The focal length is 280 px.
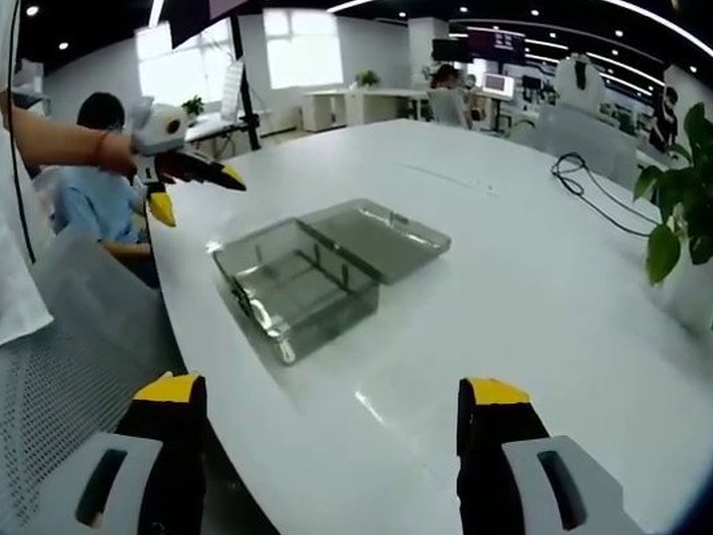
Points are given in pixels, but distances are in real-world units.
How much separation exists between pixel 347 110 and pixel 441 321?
426.0 cm

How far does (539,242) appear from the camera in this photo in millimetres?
368

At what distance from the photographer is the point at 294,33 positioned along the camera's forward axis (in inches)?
153.11

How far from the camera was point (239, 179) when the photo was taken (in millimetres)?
374

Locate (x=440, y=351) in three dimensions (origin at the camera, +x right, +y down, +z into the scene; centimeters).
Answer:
(7.6, 7.6, 23.9)

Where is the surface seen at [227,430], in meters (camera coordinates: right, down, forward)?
(-0.098, 0.131, 0.178)

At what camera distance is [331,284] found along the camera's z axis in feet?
1.031

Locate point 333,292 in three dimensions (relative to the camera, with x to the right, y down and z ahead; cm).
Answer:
(-2.4, 2.7, 30.3)

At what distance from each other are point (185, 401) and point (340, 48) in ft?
20.979

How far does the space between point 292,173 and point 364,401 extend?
22.28 inches

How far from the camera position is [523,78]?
4313 mm

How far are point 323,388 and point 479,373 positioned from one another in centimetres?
13.4

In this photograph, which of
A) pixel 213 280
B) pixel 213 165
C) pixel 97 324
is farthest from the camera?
pixel 213 165

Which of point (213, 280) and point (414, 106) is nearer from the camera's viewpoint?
point (213, 280)

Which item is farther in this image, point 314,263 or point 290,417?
point 314,263

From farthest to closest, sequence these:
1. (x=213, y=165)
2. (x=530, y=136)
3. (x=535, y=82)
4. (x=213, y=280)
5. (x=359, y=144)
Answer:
(x=535, y=82) → (x=530, y=136) → (x=359, y=144) → (x=213, y=165) → (x=213, y=280)

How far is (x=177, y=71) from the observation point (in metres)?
3.094

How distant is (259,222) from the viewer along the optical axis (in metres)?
0.443

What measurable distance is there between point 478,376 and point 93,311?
354 mm

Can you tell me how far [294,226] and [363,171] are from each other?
32.7 centimetres

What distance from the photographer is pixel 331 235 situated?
0.345 m

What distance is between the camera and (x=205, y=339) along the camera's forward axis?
0.252 metres

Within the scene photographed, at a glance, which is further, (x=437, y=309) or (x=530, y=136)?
(x=530, y=136)
